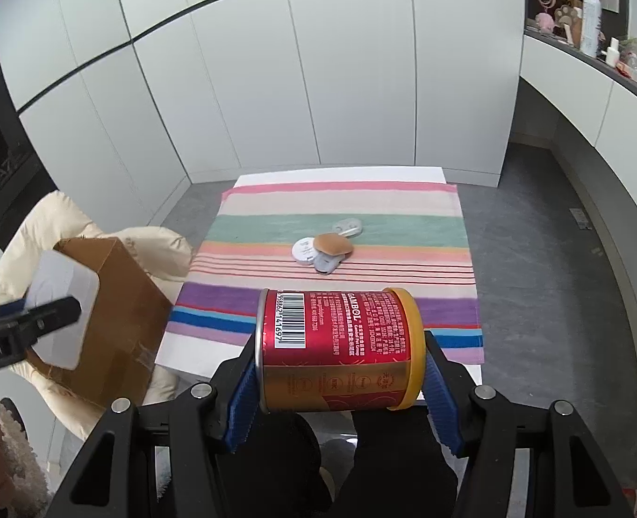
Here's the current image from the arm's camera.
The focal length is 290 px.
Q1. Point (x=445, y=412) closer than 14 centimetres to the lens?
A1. Yes.

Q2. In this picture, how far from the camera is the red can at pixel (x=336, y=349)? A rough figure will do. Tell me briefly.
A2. 9 centimetres or so.

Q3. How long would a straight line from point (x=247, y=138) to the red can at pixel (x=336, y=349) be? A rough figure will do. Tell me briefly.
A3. I get 149 centimetres.

